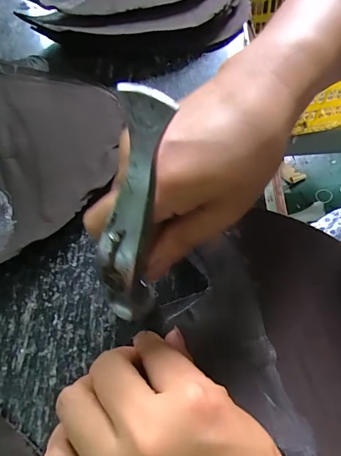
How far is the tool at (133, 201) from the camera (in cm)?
15.3
